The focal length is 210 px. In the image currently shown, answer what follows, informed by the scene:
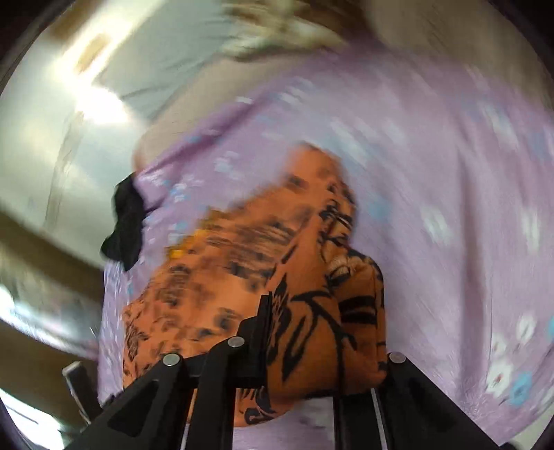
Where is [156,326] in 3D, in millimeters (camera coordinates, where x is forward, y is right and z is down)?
(268, -190, 127)

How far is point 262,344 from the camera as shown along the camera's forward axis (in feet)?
0.257

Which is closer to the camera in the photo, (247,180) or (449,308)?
(449,308)

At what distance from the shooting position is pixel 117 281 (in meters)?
0.603

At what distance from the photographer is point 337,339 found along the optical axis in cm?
6.3

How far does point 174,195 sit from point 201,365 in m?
0.539

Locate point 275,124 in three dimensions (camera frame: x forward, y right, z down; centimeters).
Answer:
(37.0, -1.1, -23.3)

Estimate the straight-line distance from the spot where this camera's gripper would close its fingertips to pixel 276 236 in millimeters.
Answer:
82

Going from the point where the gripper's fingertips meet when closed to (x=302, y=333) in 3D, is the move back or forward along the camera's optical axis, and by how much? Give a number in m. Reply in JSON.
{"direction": "back", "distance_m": 0.062}

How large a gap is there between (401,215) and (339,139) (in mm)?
142

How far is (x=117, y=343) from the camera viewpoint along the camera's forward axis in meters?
0.410

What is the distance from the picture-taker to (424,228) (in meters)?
0.136

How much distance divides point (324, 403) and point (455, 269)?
0.131 metres

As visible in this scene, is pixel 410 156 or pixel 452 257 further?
pixel 410 156

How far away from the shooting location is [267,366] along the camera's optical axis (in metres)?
0.066

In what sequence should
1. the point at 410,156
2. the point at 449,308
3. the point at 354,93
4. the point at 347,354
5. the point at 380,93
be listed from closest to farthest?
the point at 347,354, the point at 449,308, the point at 410,156, the point at 380,93, the point at 354,93

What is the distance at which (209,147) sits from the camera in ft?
1.624

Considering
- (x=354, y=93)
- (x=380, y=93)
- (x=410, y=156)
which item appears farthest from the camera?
(x=354, y=93)

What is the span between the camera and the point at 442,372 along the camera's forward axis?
85 millimetres

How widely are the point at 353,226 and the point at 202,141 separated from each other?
1.558ft

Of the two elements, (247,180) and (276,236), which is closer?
(276,236)

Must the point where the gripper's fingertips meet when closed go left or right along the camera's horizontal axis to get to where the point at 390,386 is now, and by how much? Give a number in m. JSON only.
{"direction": "right", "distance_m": 0.036}

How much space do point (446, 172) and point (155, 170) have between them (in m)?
0.664

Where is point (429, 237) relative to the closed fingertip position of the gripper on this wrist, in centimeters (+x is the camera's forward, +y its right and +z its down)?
(0.1, 10.9, -4.1)

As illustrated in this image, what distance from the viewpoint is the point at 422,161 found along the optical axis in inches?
6.11

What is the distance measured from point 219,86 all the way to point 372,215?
1.684 feet

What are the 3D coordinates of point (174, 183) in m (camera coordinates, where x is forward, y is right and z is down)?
(0.545, -0.308, -0.173)
